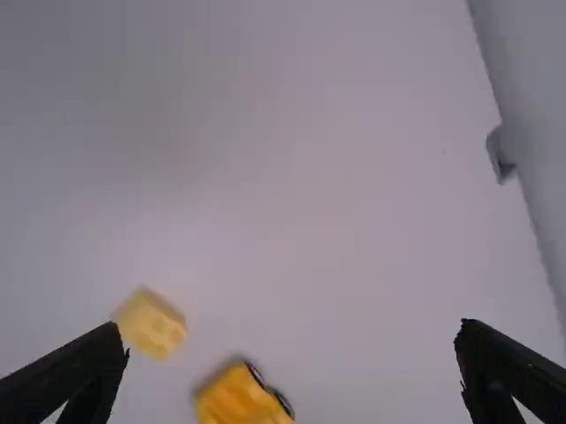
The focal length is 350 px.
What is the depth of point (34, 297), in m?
0.234
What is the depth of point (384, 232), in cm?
34.6
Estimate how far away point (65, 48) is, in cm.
20.9
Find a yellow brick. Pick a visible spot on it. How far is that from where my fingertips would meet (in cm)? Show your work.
Where the fingertips would meet: pixel (292, 340), depth ≈ 9.5 cm
Yellow brick: pixel (152, 326), depth ≈ 25.4 cm
Ahead = object depth − fingertip depth = 25.4 − 9.5 = 15.9 cm
Right of the fingertips ≈ -10.3 cm
Down from the fingertips ≈ 4.8 cm
Distance = √(ahead² + right² + down²) = √(15.9² + (-10.3)² + 4.8²) = 19.5 cm
